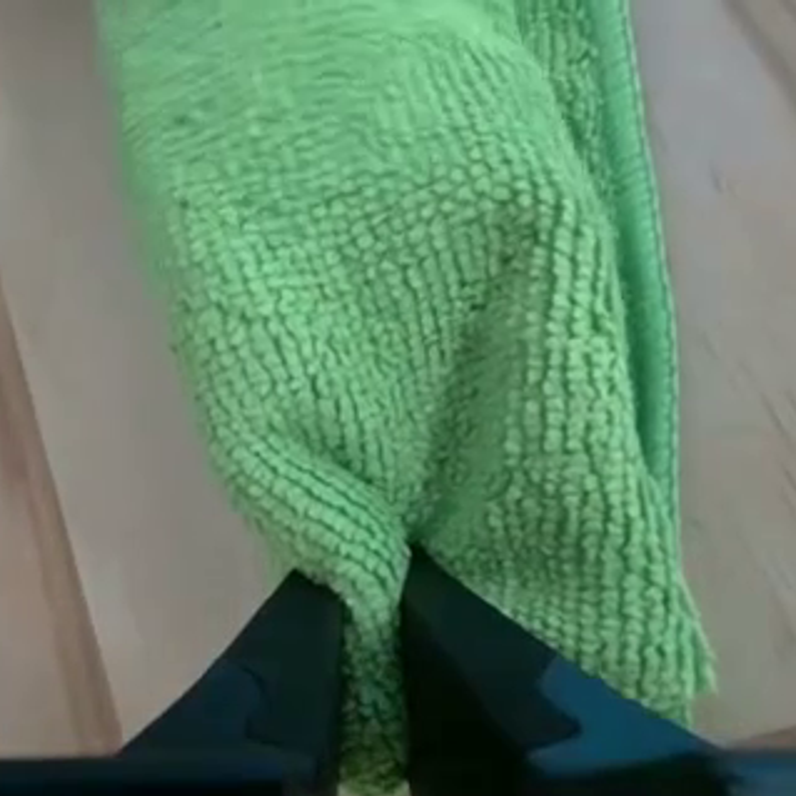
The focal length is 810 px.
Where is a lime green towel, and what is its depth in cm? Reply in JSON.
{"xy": [390, 173], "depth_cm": 9.8}
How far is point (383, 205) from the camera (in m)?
0.098
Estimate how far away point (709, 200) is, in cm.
10.6
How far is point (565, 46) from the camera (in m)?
0.110
